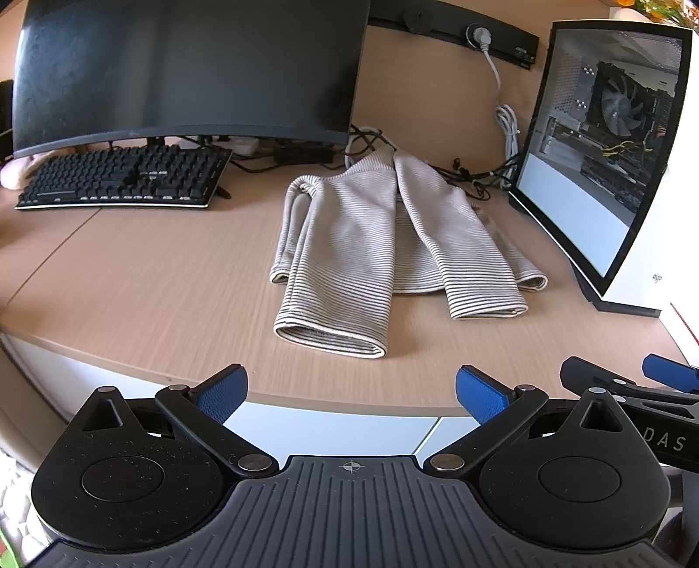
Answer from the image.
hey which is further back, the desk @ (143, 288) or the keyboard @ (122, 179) keyboard
